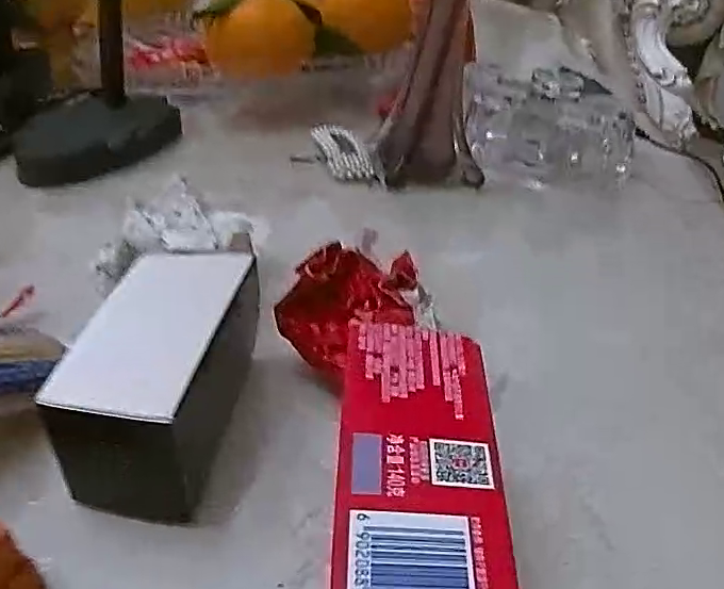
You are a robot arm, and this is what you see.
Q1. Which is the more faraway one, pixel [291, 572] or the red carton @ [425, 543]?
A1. pixel [291, 572]

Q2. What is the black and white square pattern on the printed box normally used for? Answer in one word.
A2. Scanning

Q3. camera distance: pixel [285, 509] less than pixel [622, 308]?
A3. yes

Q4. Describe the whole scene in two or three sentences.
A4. A pale tabletop holds a red printed box, a dark box with a white top, and some crumpled wrappers. Behind them are a brownish vase-like object, a clear glass item and a dark round base with a post. Orange fruits with green leaves sit at the back.

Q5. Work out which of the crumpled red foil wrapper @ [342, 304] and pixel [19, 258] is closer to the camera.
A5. crumpled red foil wrapper @ [342, 304]

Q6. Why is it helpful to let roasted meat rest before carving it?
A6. Resting lets the juices settle back into the meat, so less runs out when it is cut.

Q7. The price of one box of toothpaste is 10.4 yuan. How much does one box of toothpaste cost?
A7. 10.4 yuan

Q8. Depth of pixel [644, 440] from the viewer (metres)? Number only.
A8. 0.207

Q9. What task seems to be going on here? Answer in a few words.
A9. Possibly clearing up a cluttered table

